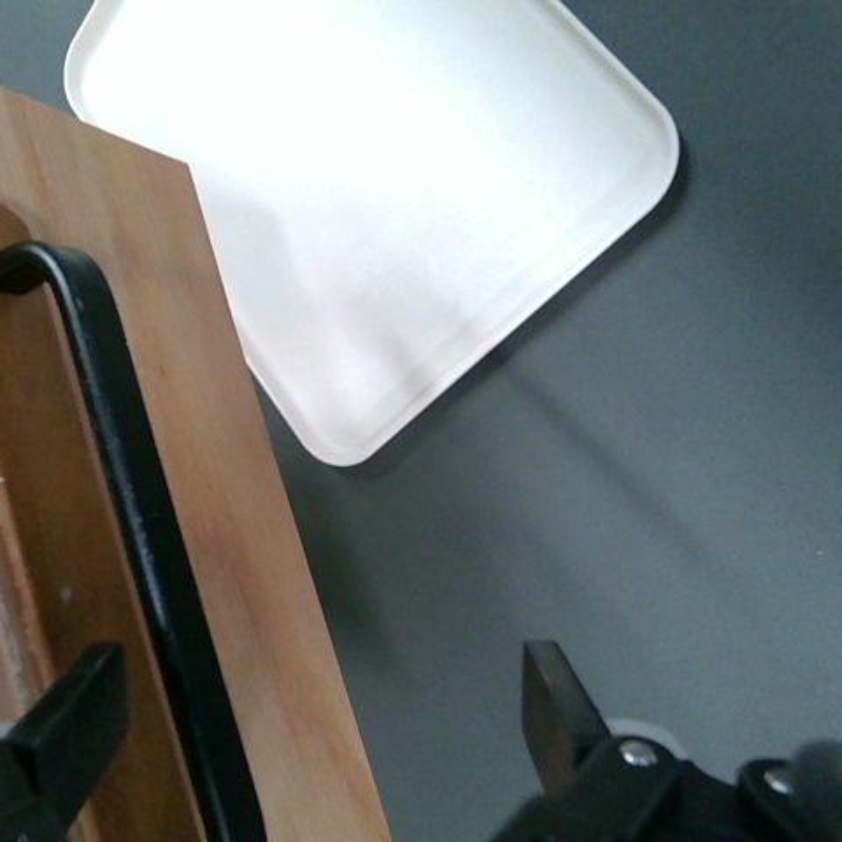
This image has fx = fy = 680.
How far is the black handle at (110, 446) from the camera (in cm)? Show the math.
Real span ≈ 14.1 cm
Endpoints: (26, 242), (259, 805)
Apparent span = √((259 − 26)² + (805 − 242)²) = 609 px
Depth = focal length × real span / apparent span = 680 × 14.1 / 609 = 15.7 cm
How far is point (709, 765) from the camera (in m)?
0.350
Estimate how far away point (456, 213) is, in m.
0.383
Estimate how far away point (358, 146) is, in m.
0.407
